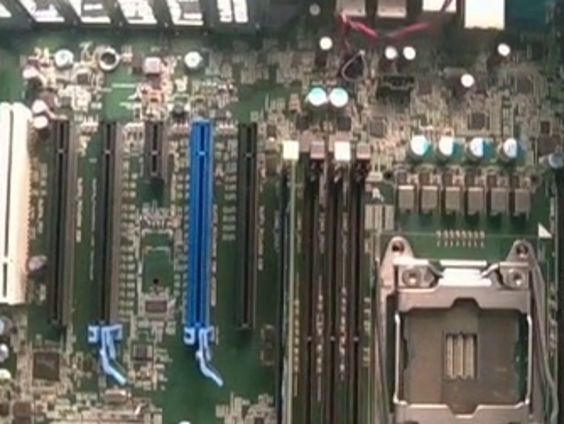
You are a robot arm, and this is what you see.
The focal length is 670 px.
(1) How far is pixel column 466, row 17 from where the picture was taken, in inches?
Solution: 11.1 inches
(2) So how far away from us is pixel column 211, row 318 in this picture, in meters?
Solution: 0.294 meters
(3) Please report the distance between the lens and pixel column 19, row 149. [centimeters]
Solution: 28.9 centimeters
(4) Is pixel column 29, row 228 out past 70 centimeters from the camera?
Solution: no
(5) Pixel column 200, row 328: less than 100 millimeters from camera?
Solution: no
